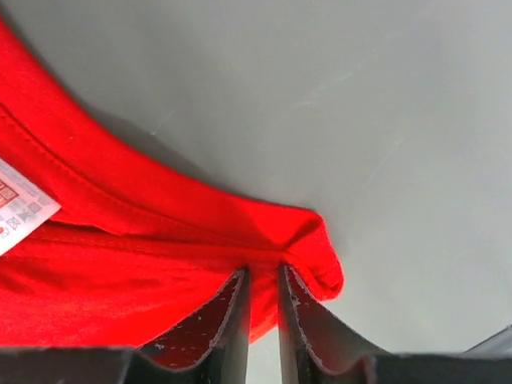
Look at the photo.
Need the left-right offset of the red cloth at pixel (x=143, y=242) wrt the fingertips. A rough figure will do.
0.04 metres to the left
